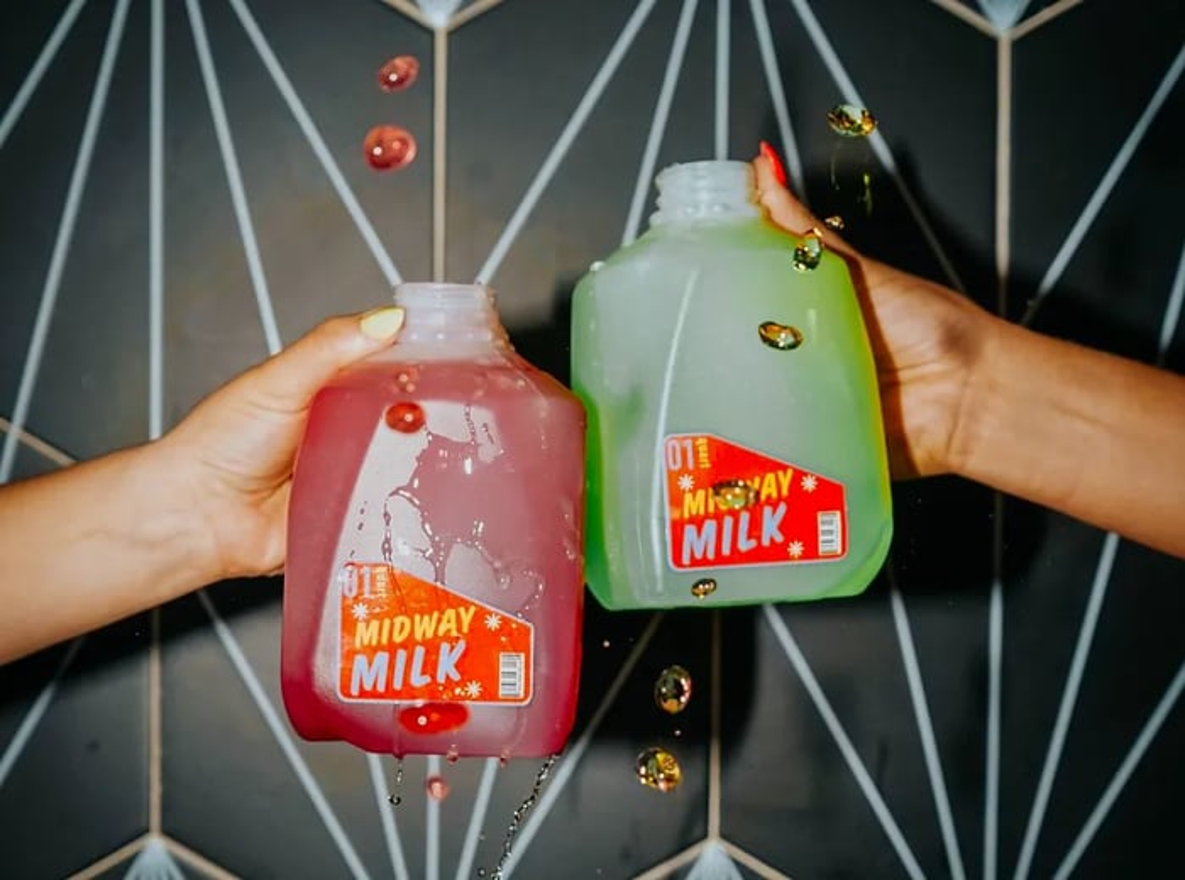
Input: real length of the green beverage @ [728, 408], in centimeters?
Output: 16.9 cm
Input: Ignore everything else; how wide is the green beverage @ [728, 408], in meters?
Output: 0.110 m
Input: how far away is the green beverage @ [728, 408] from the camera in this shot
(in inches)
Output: 23.6 in
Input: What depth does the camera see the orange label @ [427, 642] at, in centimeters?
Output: 57.4 cm
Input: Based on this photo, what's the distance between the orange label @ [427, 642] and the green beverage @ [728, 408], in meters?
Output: 0.143 m
